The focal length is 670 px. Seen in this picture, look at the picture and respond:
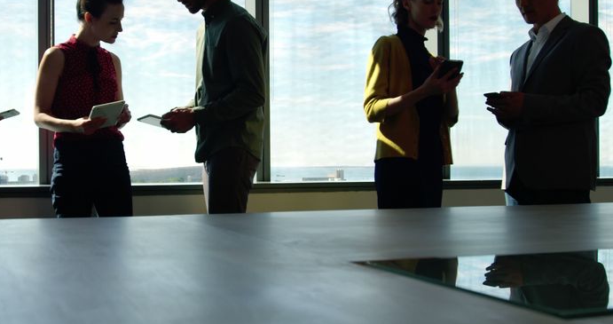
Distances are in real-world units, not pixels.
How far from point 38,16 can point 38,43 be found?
6.0 inches

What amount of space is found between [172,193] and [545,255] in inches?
131

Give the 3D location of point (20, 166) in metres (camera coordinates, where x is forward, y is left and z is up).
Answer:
(3.62, 1.61, -0.02)

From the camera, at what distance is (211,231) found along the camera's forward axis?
0.86 metres

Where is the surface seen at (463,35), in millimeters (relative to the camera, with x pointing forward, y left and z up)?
(4822, -1094, 884)

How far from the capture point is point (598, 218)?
1093 millimetres

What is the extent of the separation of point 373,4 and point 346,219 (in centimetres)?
370

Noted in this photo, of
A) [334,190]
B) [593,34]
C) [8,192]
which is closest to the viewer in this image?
[593,34]

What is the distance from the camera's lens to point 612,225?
0.98m

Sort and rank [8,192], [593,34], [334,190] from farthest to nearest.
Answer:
[334,190] > [8,192] > [593,34]

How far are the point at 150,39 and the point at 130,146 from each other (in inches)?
25.8

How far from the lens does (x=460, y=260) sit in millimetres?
577

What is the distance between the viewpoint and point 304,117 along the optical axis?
4.33 meters

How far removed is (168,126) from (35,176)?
1.66m

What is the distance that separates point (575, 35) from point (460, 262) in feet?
6.06

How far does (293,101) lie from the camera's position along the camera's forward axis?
4307 millimetres

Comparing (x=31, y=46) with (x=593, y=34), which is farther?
(x=31, y=46)

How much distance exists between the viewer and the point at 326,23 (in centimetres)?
442

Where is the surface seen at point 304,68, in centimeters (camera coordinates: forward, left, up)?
(435, 2, 60)

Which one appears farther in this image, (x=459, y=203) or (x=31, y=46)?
(x=459, y=203)

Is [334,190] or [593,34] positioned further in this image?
[334,190]

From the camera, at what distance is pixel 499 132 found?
486 cm

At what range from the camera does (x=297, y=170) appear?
4.26m
